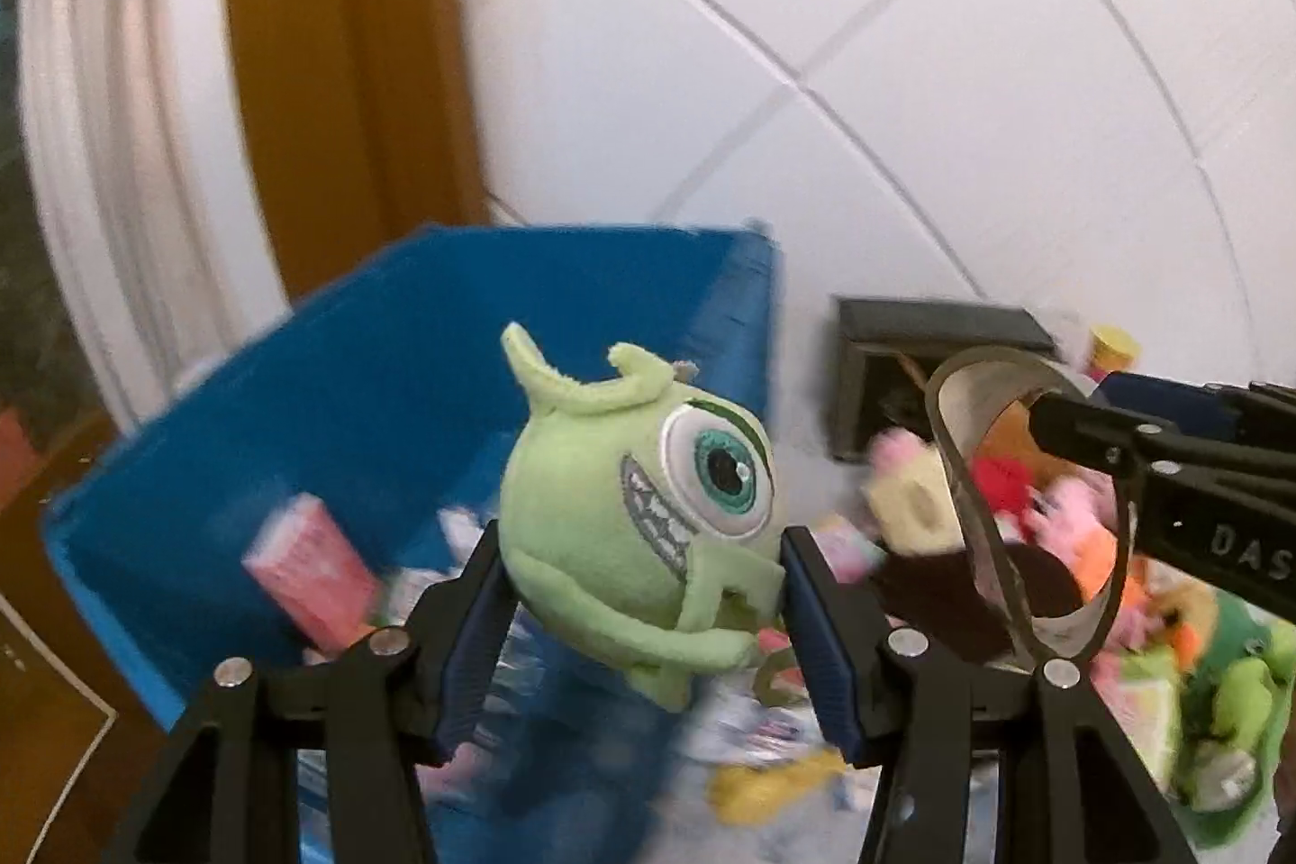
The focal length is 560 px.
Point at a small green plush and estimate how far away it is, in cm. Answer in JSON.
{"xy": [636, 496], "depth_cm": 9.2}
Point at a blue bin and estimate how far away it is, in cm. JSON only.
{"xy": [381, 403], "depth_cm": 55.6}
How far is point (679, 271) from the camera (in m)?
0.57
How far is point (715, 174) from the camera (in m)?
0.68
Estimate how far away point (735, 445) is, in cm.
11.2
